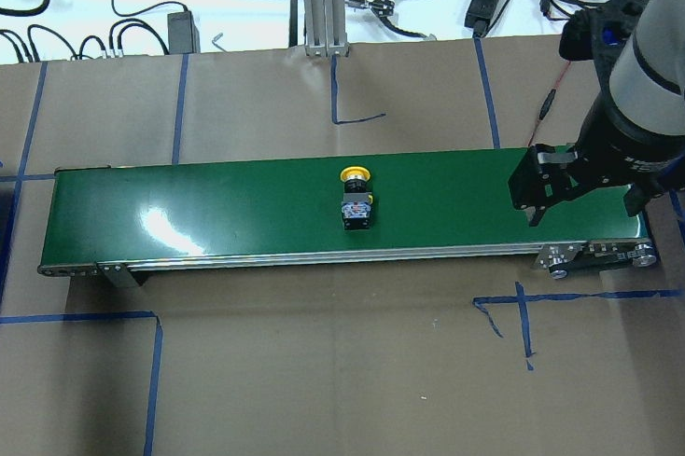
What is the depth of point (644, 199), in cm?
57.2
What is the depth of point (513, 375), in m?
0.832
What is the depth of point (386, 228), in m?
0.855
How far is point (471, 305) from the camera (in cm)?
87.5
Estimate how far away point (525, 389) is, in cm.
82.6
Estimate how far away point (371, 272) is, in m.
0.906
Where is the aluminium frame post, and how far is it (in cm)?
(325, 1), 97.1 cm
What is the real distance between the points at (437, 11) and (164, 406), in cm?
88.1
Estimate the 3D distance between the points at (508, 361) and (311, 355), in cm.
25.5
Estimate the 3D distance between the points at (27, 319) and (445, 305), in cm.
57.5
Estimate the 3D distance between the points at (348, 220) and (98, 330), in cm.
37.3
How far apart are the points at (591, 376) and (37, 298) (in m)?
0.752
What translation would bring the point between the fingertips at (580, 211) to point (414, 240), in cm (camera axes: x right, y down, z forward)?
-12.2, 0.0, 23.1
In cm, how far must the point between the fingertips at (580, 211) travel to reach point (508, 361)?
27.8
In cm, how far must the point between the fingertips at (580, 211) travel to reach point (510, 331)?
28.0
